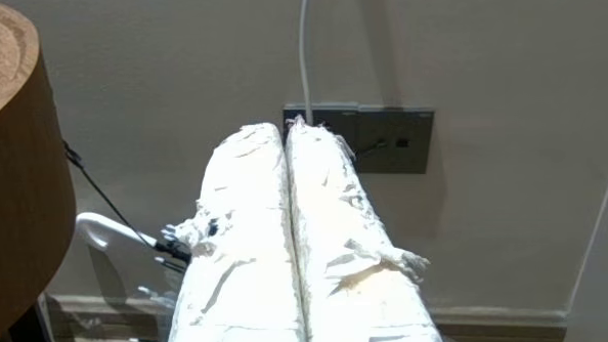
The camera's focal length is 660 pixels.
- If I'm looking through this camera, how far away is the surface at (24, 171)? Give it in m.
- around 0.445 m
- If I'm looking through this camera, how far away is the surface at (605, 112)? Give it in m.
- around 0.790 m
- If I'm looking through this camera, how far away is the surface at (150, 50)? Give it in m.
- around 0.738 m
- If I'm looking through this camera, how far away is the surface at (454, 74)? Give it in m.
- around 0.760 m
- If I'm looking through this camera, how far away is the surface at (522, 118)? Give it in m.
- around 0.793 m
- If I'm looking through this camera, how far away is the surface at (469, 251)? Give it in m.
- around 0.921 m
